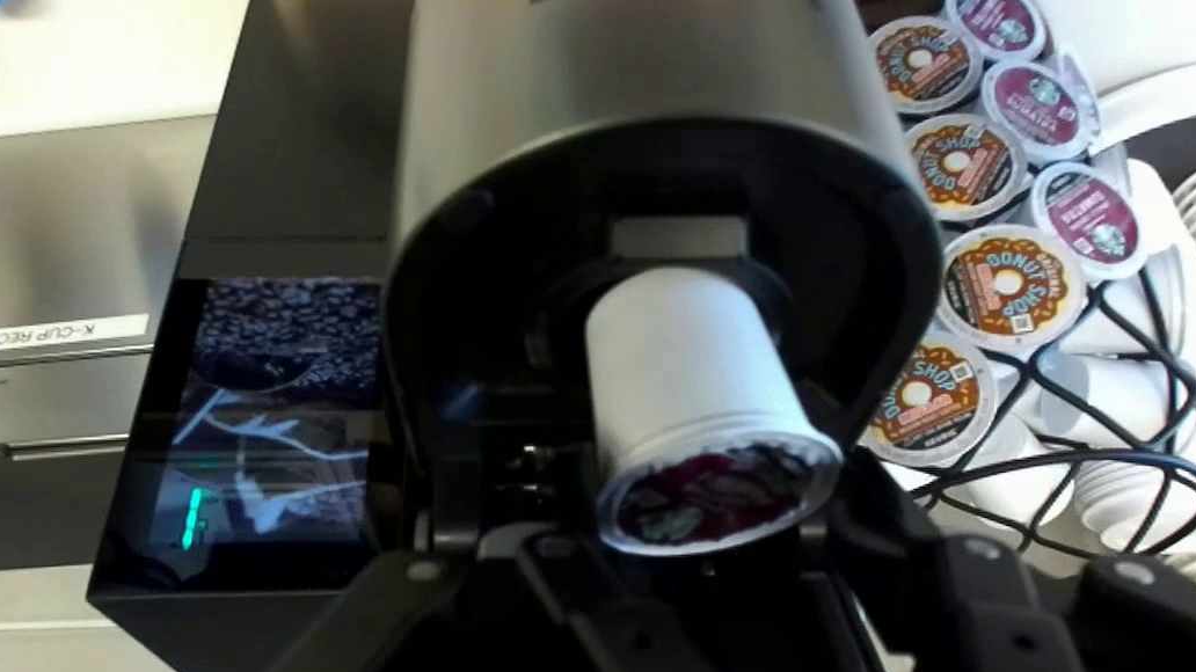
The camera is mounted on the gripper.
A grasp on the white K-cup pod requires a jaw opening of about 3.5cm.
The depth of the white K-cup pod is 14.7cm.
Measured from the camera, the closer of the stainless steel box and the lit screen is the lit screen.
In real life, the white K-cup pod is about 5.2cm long.
